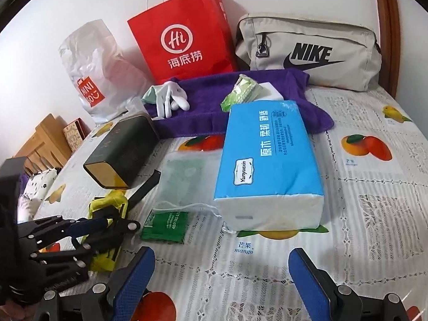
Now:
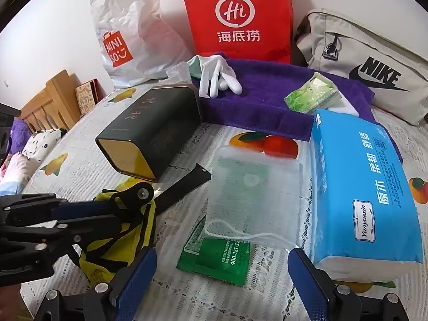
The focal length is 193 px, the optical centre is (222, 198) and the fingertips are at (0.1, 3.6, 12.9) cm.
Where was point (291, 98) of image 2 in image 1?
[225, 102]
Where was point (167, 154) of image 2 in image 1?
[134, 167]
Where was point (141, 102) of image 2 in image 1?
[111, 134]
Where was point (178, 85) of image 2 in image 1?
[135, 115]
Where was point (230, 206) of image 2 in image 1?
[173, 191]
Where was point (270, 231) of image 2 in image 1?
[200, 201]
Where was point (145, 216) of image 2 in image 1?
[120, 212]
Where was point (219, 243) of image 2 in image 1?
[165, 215]
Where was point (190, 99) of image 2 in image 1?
[145, 124]
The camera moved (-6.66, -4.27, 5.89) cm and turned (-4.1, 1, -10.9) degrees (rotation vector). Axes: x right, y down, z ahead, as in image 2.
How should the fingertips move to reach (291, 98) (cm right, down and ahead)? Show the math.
In image 1: (225, 102)
Lens distortion: too large to triangulate
Estimated depth ≈ 23.1 cm
Right of the camera ≈ 9.7 cm
Down from the camera ≈ -13.9 cm
From the fingertips = (right, down, depth) - fingertips = (9.7, -13.9, 23.1) - (0.1, 3.6, 12.9) = (9.6, -17.5, 10.2) cm
Between the fingers? no
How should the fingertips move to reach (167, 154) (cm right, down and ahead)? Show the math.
In image 1: (134, 167)
Lens distortion: too large to triangulate
Estimated depth ≈ 20.5 cm
Right of the camera ≈ -6.1 cm
Down from the camera ≈ -4.8 cm
From the fingertips = (right, down, depth) - fingertips = (-6.1, -4.8, 20.5) - (0.1, 3.6, 12.9) = (-6.2, -8.4, 7.6) cm
Between the fingers? no
